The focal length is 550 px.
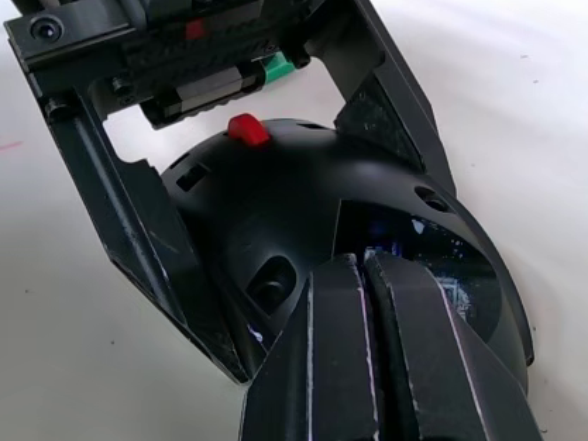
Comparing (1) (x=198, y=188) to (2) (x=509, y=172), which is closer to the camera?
(1) (x=198, y=188)

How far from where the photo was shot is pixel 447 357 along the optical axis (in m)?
0.063

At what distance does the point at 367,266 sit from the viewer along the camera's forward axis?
9.4cm

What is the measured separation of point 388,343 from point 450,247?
0.055m

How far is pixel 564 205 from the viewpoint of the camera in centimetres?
14.9

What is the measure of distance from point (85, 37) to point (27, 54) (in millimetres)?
11

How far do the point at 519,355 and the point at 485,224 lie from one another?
44mm

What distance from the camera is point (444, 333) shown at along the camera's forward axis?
6.6 cm

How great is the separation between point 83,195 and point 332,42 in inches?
3.01

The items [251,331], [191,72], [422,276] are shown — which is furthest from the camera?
[191,72]

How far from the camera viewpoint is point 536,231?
142mm

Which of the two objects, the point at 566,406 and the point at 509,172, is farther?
the point at 509,172

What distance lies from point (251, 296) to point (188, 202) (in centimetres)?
3.1

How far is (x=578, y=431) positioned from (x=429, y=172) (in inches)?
2.47

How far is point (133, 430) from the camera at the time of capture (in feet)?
0.374

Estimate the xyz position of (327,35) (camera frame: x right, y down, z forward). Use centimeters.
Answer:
(0.9, -4.9, 14.8)

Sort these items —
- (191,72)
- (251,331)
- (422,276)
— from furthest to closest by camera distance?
(191,72) → (251,331) → (422,276)

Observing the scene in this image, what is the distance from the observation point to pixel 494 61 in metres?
0.207

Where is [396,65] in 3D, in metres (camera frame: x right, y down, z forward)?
(0.025, -0.038, 0.136)

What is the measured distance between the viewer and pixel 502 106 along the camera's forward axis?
0.185 m

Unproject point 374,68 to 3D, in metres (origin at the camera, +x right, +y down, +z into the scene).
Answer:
(0.020, -0.037, 0.136)

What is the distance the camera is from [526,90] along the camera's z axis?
191mm

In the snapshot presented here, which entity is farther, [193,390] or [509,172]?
[509,172]
